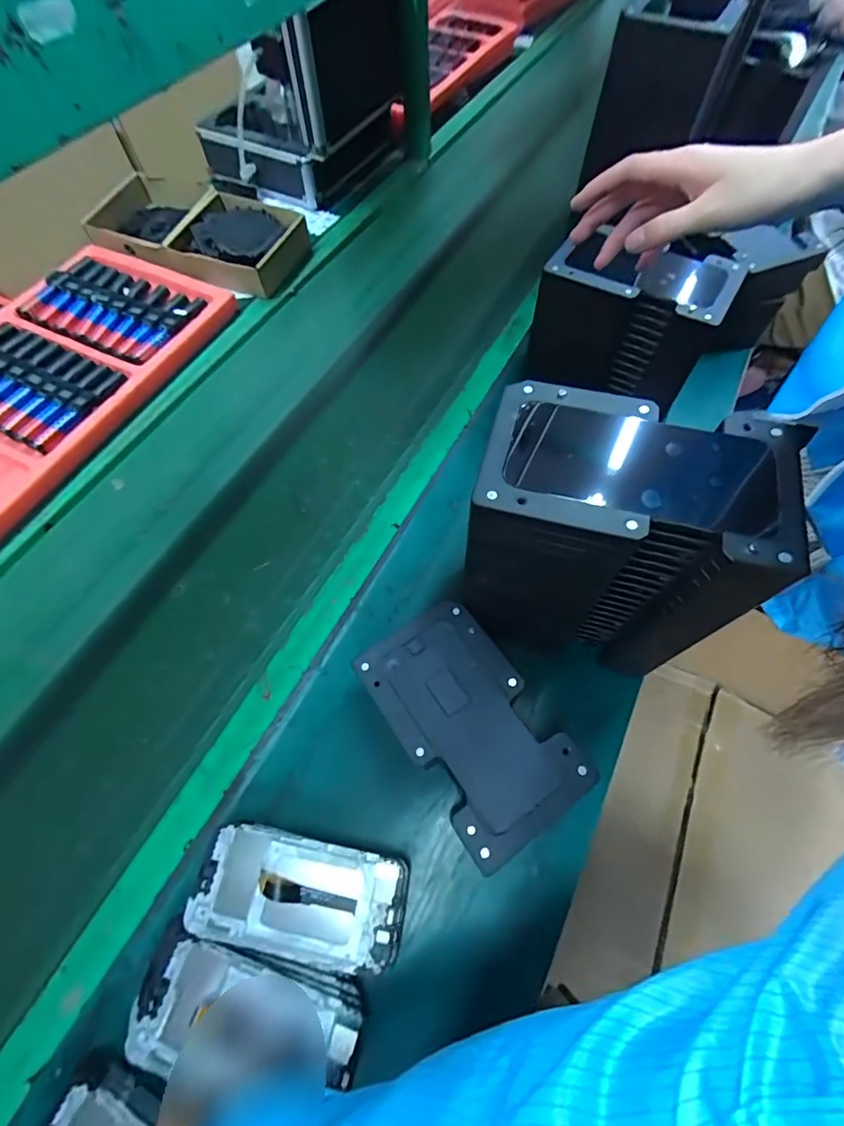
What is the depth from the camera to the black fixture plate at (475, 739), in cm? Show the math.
Edges: (407, 626), (544, 831)
True size across the line of sight ≈ 20.2 cm
Size in pixels = sqrt((544 - 407)^2 + (831 - 626)^2) = 247 px
Focal length ≈ 460 px
Distance from the camera = focal length * true size / size in pixels = 460 * 20.2 / 247 = 37.6 cm
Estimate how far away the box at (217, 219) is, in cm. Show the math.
Edges: (101, 202), (303, 265)
True size across the line of sight ≈ 36.1 cm
Size in pixels = sqrt((303 - 101)^2 + (265 - 202)^2) = 212 px
Distance from the camera = focal length * true size / size in pixels = 460 * 36.1 / 212 = 78.3 cm
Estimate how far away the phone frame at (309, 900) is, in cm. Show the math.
Edges: (202, 875), (402, 925)
True size across the line of sight ≈ 16.3 cm
Size in pixels = sqrt((402 - 202)^2 + (925 - 875)^2) = 206 px
Distance from the camera = focal length * true size / size in pixels = 460 * 16.3 / 206 = 36.4 cm
